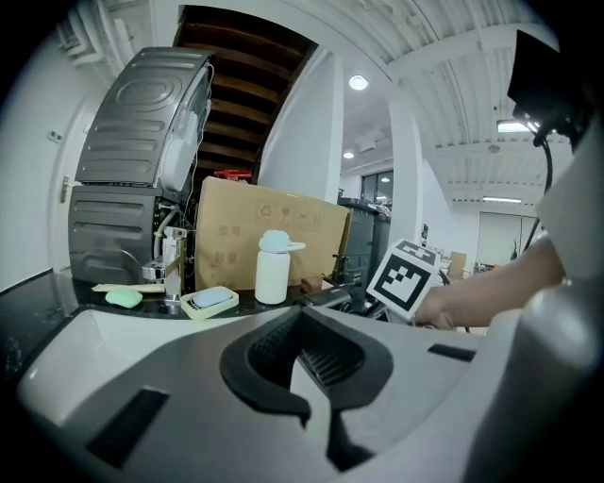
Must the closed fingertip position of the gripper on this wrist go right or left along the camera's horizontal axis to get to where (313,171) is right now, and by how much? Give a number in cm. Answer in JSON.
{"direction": "right", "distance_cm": 7.1}

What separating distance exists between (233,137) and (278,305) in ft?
6.330

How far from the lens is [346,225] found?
596mm

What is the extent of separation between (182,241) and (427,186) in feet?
22.452

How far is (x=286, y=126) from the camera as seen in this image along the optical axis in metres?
1.410

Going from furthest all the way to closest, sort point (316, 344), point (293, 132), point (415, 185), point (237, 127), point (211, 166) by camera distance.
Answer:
point (211, 166) > point (237, 127) > point (293, 132) > point (415, 185) > point (316, 344)

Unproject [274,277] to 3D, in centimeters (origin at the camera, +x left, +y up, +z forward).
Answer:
(6.7, -9.6, 33.9)

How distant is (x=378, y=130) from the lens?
11.488ft

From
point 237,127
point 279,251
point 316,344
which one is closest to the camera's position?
point 316,344

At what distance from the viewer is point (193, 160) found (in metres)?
0.728

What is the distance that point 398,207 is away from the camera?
1.167 meters

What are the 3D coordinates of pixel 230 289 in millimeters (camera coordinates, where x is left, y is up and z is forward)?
(209, -149, 382)

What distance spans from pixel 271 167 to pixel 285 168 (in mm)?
523

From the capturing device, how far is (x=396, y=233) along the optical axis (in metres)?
1.178

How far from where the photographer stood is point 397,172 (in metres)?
1.162

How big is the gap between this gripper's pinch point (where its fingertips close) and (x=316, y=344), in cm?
3.2

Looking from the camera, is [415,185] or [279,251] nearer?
[279,251]

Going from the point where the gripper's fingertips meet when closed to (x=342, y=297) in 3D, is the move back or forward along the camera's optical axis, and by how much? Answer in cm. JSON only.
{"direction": "forward", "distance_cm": 14.5}

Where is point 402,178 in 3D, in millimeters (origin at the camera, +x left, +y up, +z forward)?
(-954, 570, 1127)

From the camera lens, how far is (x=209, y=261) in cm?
34.5

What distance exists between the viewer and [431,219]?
13.727 ft

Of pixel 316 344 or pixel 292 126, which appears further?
pixel 292 126

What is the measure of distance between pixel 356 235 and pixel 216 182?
3.315 feet

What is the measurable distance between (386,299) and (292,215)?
0.347m

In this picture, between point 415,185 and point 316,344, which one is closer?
point 316,344

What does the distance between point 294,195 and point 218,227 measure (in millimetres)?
238

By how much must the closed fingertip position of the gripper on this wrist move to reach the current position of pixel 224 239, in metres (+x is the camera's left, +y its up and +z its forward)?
(0.214, 0.053, 0.242)
